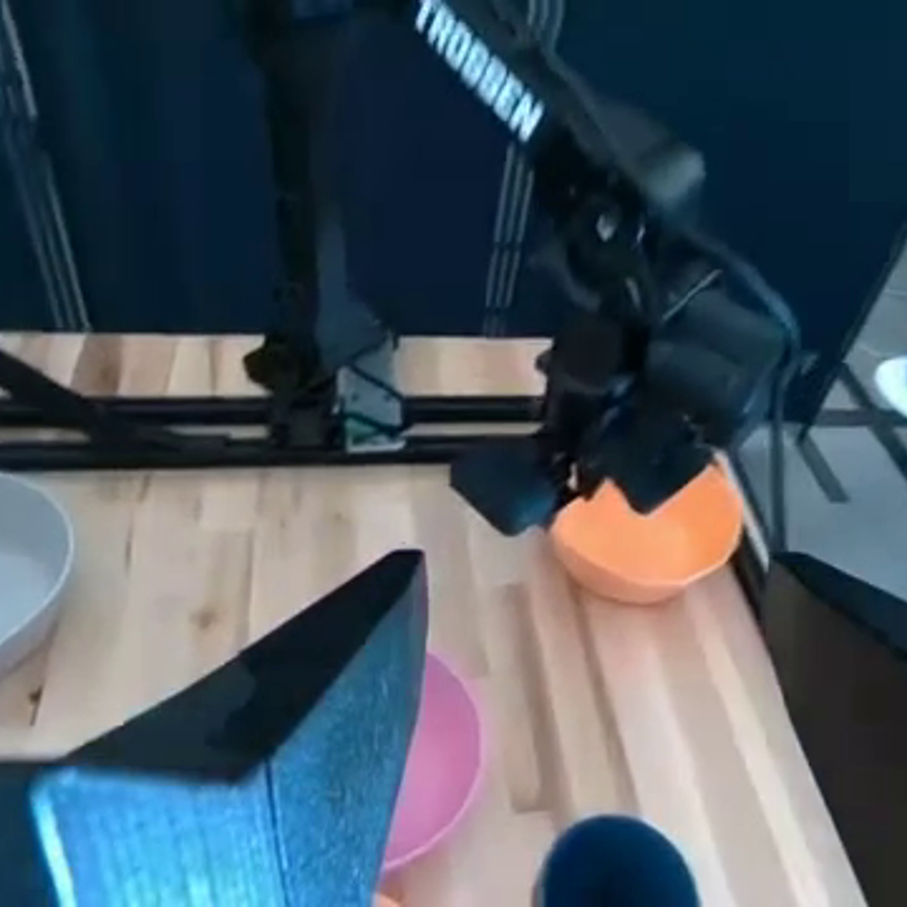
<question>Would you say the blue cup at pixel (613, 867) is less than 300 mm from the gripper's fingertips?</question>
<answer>No.</answer>
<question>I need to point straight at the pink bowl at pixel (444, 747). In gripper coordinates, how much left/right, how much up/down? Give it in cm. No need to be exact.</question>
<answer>Move 6 cm to the left and 30 cm down.</answer>
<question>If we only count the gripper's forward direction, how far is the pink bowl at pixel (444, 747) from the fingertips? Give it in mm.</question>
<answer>325 mm forward.</answer>
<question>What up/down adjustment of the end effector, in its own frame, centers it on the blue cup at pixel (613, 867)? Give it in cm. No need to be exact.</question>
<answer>In the gripper's own frame, the vertical correction needed to align with the blue cup at pixel (613, 867) is 30 cm down.</answer>
